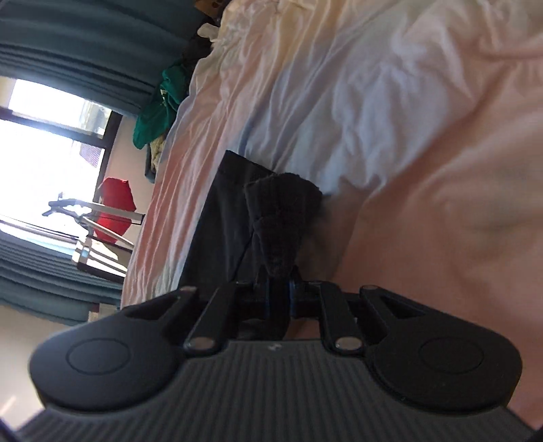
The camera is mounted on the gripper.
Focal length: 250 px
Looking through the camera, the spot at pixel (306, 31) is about 0.289 m away.
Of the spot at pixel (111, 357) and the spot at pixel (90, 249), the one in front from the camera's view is the spot at pixel (111, 357).
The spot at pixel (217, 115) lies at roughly 0.473 m from the camera.
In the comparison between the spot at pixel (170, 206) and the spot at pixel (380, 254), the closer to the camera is the spot at pixel (380, 254).
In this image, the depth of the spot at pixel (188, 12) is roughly 1.316 m.
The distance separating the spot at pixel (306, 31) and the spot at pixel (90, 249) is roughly 1.414 m.
